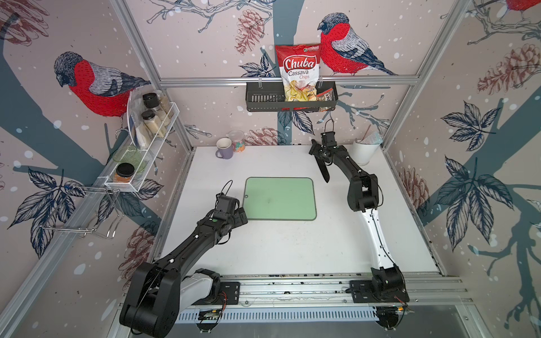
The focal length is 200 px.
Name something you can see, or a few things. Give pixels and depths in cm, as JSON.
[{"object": "purple ceramic mug", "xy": [224, 145], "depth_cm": 113.6}, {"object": "spice jar black lid", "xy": [151, 120], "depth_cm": 76.8}, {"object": "orange jar black lid", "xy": [124, 172], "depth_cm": 60.2}, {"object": "aluminium base rail", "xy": [426, 289], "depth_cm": 76.7}, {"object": "small dark snack packet", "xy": [328, 95], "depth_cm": 87.0}, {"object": "clear jar of colourful candies", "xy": [237, 138], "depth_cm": 115.1}]
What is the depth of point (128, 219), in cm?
78.5
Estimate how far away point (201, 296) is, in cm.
59.8
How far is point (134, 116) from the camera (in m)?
0.69
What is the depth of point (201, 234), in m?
0.57
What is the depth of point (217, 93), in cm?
102.5
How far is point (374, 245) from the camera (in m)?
0.69
